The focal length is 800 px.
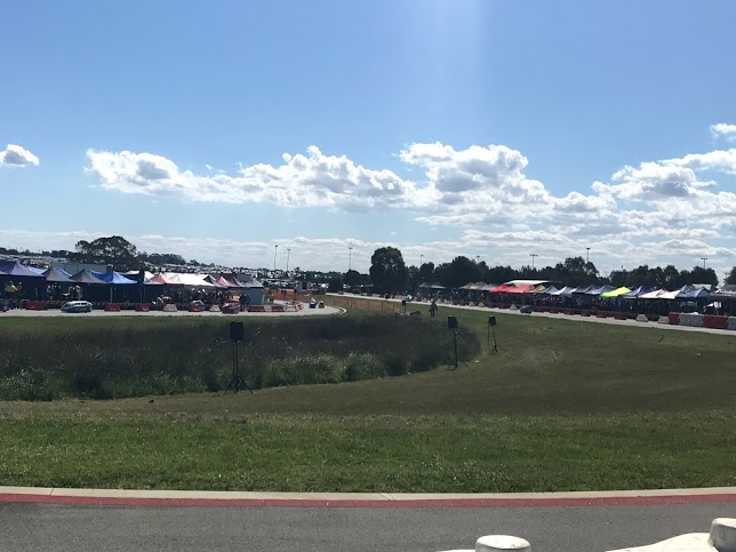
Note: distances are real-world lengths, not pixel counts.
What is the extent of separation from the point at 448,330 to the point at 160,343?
16.6 m

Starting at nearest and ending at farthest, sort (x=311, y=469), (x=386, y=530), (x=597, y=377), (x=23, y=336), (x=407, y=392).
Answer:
(x=386, y=530) < (x=311, y=469) < (x=407, y=392) < (x=597, y=377) < (x=23, y=336)

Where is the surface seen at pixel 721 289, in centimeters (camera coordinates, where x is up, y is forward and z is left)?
(-117, 7194, -2989)

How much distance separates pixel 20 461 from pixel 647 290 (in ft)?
244

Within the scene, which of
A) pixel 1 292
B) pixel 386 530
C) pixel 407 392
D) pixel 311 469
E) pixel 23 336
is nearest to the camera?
pixel 386 530

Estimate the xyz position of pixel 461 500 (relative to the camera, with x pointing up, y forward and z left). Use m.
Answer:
(-2.10, 7.69, -0.86)

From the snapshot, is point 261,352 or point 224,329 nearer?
point 261,352

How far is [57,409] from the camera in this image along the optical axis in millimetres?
15834

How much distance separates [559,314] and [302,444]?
61970mm

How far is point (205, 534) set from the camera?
20.2ft

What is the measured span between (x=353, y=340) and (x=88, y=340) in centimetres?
1351

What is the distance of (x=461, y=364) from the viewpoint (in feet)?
110

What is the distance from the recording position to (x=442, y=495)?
7.93 metres

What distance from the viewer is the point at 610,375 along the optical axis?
92.7 ft

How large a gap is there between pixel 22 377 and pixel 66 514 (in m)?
18.0

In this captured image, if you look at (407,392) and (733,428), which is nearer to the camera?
(733,428)

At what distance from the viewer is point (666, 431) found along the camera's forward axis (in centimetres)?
1329

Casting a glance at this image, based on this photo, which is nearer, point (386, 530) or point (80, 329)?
point (386, 530)

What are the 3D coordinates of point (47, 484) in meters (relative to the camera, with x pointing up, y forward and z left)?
(-1.97, 7.35, 3.02)

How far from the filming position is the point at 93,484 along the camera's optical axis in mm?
7465

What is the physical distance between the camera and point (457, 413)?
1838cm

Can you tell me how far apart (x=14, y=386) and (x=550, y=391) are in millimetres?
15091

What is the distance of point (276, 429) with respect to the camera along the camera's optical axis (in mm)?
11746
